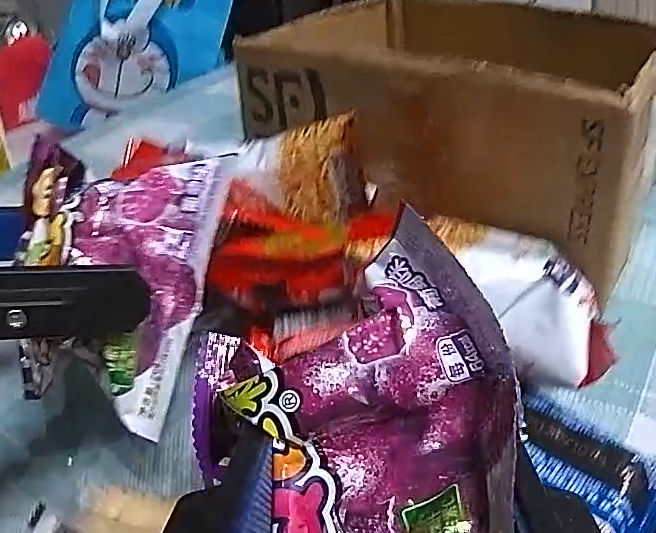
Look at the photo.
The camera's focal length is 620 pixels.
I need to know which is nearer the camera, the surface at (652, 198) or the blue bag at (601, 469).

the blue bag at (601, 469)

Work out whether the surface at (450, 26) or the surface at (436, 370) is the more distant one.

the surface at (450, 26)

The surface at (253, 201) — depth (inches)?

about 10.3 inches

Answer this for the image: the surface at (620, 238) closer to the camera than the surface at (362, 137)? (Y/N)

Y

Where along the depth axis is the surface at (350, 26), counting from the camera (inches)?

about 15.2 inches

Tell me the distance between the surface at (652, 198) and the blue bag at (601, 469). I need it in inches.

about 10.1 inches

